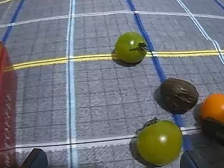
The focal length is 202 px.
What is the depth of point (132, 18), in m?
0.303
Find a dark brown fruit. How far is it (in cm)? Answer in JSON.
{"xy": [179, 95], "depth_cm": 17.6}
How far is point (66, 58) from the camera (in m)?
0.241
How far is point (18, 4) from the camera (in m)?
0.342
